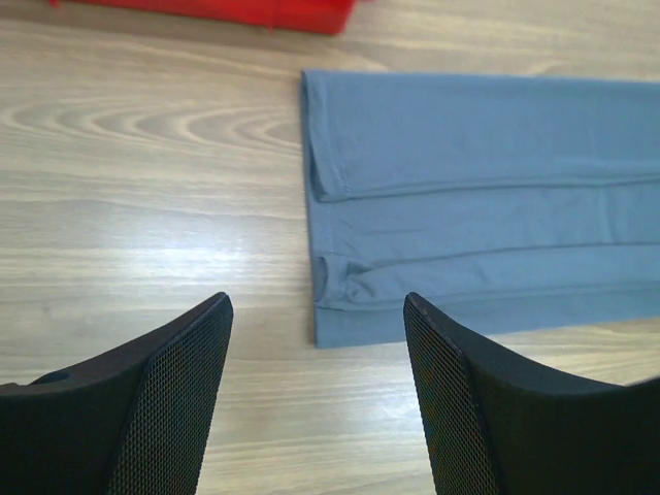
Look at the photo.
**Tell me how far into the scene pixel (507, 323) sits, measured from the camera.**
32.5 centimetres

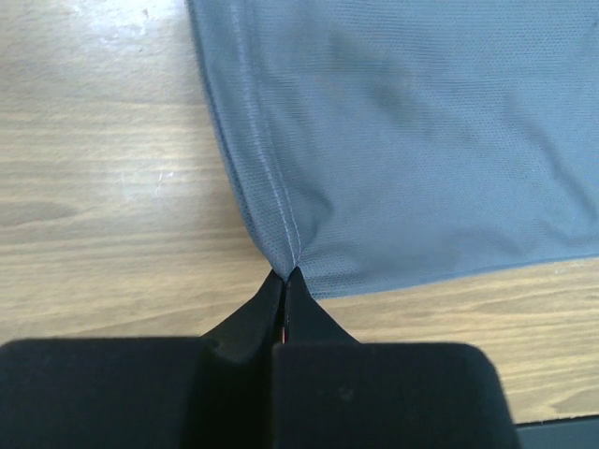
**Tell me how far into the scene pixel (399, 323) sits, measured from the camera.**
20.8 centimetres

